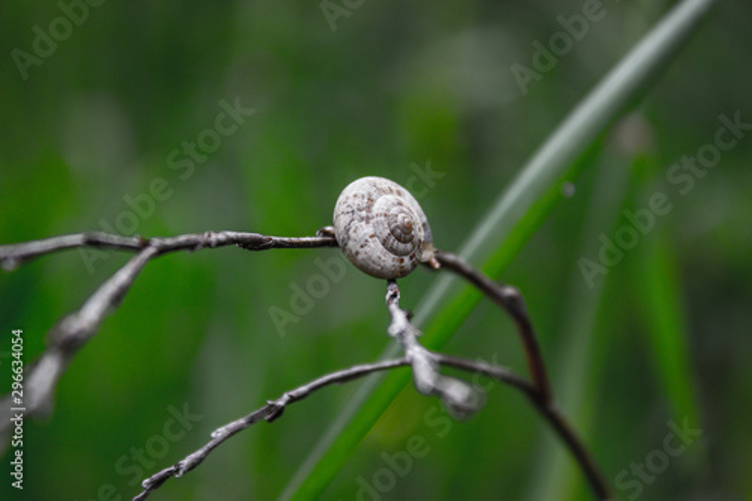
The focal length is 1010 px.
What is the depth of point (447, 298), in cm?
15.4
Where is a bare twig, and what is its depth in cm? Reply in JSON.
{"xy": [512, 309], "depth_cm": 14.0}
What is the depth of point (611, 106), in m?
0.155
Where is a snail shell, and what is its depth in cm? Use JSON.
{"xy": [382, 227], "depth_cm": 14.1}
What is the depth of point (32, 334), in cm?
19.3
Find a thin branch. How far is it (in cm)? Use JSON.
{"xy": [266, 417], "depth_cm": 12.2}
